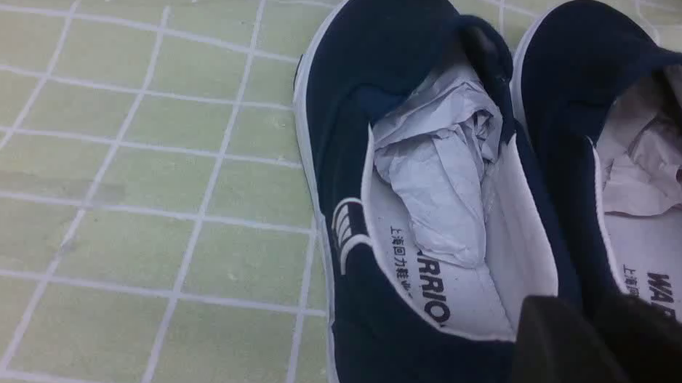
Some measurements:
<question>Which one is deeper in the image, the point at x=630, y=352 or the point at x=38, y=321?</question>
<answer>The point at x=38, y=321</answer>
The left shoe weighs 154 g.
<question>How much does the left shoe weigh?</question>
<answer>154 g</answer>
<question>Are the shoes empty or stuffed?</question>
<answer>The shoes are stuffed with crumpled paper.</answer>
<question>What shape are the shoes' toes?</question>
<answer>The toes are rounded.</answer>
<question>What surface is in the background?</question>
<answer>It is a light green surface with a grid of white lines.</answer>
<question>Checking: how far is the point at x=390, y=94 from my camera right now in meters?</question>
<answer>0.254 m</answer>
